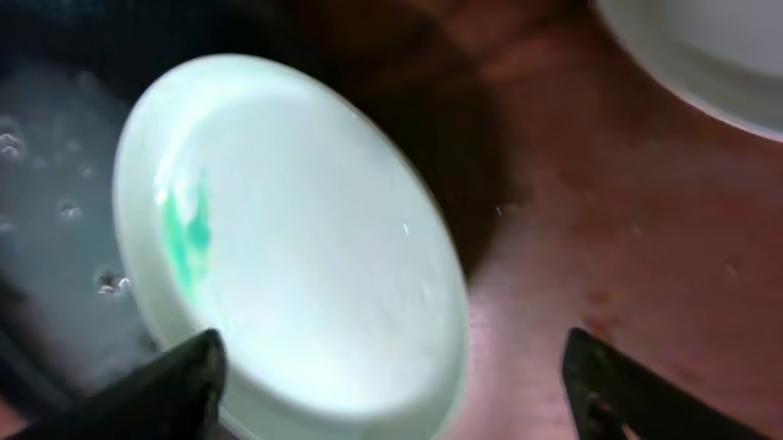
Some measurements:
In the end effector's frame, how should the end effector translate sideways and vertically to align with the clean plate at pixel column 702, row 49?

9.7cm right; 6.8cm up

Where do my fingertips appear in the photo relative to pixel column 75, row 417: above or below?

above

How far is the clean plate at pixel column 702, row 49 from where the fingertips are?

13.4cm

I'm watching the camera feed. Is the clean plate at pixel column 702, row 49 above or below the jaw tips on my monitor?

above

